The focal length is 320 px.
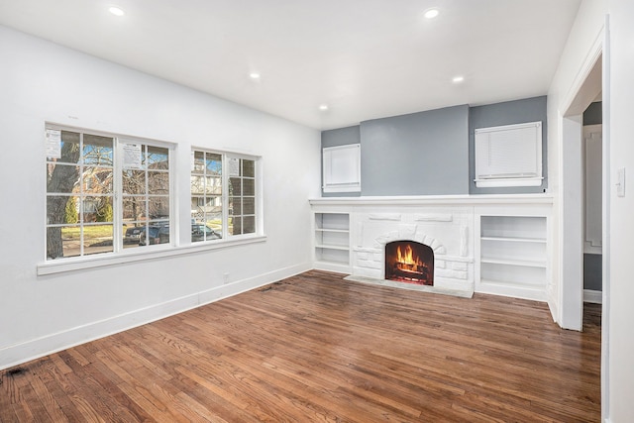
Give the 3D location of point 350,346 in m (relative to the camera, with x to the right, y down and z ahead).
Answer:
(0.30, 1.23, 2.89)

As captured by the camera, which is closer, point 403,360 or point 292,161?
point 403,360

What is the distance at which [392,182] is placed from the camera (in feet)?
17.6

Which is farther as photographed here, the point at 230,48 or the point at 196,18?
the point at 230,48

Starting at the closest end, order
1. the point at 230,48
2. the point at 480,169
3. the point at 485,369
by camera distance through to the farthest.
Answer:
1. the point at 485,369
2. the point at 230,48
3. the point at 480,169

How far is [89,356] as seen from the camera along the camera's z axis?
2.74 m

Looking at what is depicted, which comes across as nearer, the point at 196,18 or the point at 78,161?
the point at 196,18

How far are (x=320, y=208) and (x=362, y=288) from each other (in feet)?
5.84

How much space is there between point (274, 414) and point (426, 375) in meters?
1.16

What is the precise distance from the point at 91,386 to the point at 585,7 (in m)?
4.39

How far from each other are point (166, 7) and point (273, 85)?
1.66m

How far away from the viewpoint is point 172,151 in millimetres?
3838

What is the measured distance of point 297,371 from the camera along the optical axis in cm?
246

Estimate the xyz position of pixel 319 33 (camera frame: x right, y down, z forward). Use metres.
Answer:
(0.02, -1.52, 2.70)

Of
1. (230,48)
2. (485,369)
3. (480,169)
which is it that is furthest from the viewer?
(480,169)

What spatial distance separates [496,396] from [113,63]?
440 centimetres

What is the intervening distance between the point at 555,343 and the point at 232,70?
4177 millimetres

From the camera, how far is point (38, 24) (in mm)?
2521

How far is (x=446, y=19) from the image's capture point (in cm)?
249

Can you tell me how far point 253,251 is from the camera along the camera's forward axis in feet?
15.8

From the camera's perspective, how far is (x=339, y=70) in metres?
3.48

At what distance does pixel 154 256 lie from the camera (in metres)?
3.57

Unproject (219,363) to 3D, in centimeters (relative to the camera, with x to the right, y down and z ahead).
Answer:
(-81, 125, 261)
